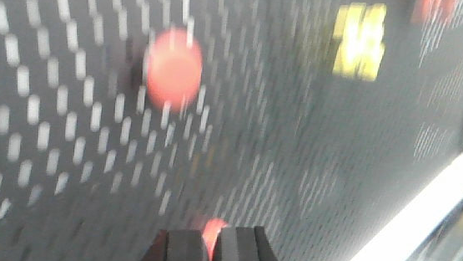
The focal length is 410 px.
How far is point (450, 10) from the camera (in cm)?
54.6
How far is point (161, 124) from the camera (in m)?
0.283
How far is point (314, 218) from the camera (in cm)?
44.9
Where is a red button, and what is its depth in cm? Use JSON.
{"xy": [173, 60], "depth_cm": 23.8}
